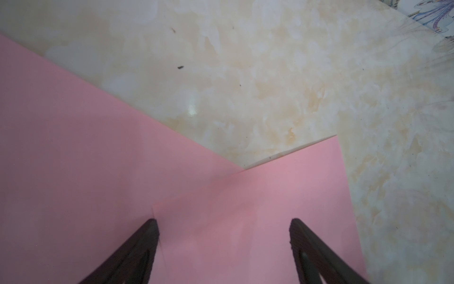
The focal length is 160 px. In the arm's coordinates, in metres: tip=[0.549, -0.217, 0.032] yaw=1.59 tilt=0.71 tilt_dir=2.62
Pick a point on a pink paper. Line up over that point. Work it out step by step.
Pink paper: at (224, 225)
Going straight down, the gripper lands at: (214, 218)
Error right in the image ≈ 0.008 m
Error up in the image ≈ -0.006 m
Image right, in the arm's axes = (cos(yaw), sin(yaw)) = (cos(1.59), sin(1.59)) = (-0.019, 1.000)
Image up, in the arm's axes = (-sin(yaw), cos(yaw)) = (-1.000, -0.019)
Move = error right * image right + error up * image up = 0.008 * (-0.019, 1.000) + (-0.006) * (-1.000, -0.019) = (0.006, 0.008) m
Goal = tip + move = (0.549, -0.217) + (0.006, 0.008) = (0.555, -0.209) m
Length of the move = sqrt(0.006^2 + 0.008^2) = 0.010 m
Lined up to begin with (within 0.02 m)? 0.010 < 0.02, so yes
